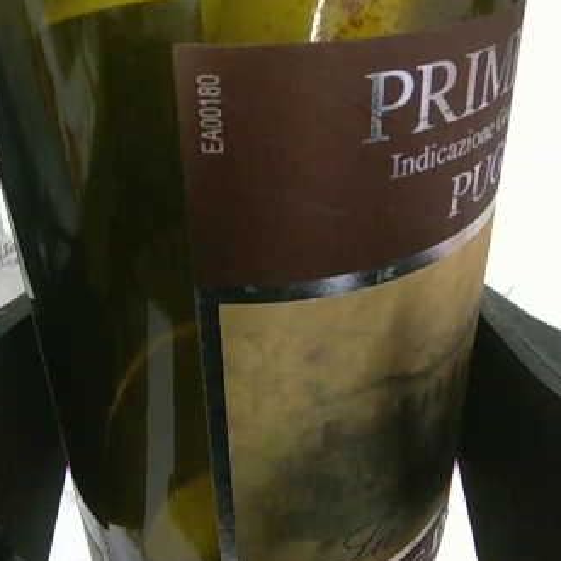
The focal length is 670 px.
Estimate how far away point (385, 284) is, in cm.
7.6
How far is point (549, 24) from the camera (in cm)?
23.7
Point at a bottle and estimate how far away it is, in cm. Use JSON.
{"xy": [272, 172], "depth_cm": 6.6}
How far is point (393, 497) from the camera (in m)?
0.094
